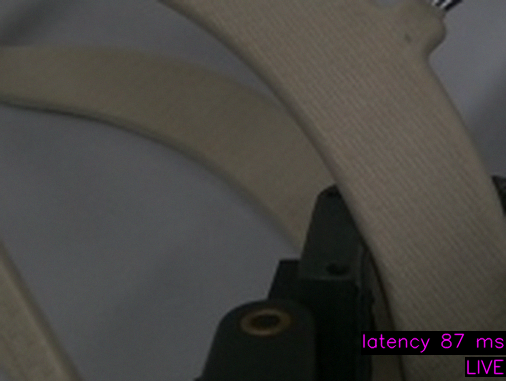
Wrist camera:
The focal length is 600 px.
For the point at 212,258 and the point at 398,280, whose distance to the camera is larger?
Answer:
the point at 212,258
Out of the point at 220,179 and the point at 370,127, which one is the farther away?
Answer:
the point at 220,179
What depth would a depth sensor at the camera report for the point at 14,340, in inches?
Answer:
4.5 in
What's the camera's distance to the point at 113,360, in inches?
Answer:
4.6 in
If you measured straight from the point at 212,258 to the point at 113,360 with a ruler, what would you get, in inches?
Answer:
1.0 in
